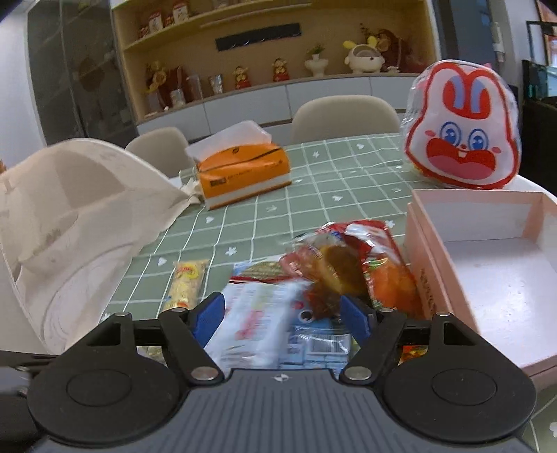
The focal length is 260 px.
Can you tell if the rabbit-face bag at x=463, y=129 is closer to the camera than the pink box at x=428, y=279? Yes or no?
No.
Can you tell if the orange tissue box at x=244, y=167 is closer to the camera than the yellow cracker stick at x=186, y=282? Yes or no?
No.
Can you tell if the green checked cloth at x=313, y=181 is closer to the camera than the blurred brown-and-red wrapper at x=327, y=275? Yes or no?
No.
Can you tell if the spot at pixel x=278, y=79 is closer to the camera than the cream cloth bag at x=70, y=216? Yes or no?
No.
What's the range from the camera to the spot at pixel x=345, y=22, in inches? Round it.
42
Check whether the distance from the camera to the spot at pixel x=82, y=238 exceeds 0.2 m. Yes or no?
Yes.
